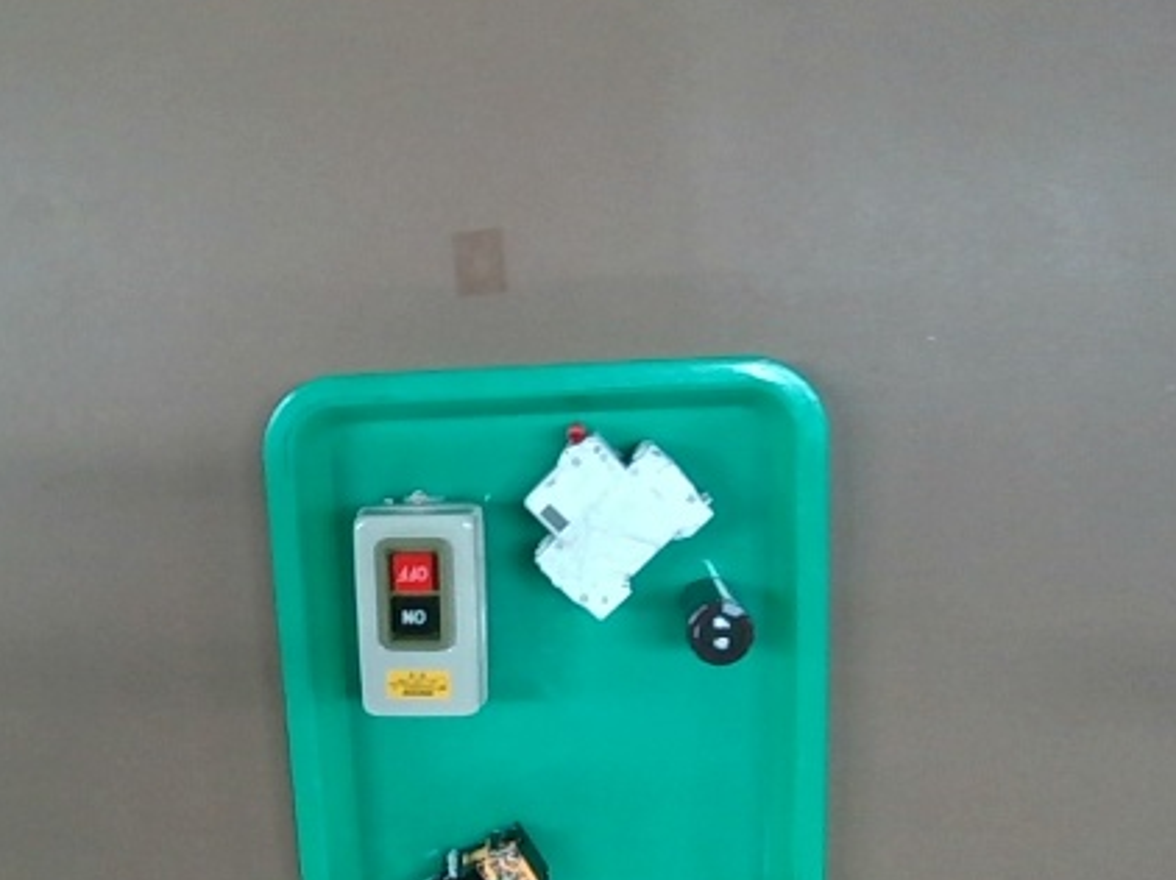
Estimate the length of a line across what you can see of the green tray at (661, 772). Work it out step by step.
Actual span: about 26.7 cm
Edge pixels: (285, 686), (826, 686)
Span in pixels = 826 - 285 = 541 px
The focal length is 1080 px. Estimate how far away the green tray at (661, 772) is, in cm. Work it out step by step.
Distance from the camera = focal length * actual span / span in pixels = 1080 * 26.7 / 541 = 53.3 cm
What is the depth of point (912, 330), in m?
0.51
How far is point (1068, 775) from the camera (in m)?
0.54
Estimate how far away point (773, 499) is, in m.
0.53
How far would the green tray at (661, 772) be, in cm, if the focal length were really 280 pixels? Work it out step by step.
Distance from the camera = focal length * actual span / span in pixels = 280 * 26.7 / 541 = 13.8 cm
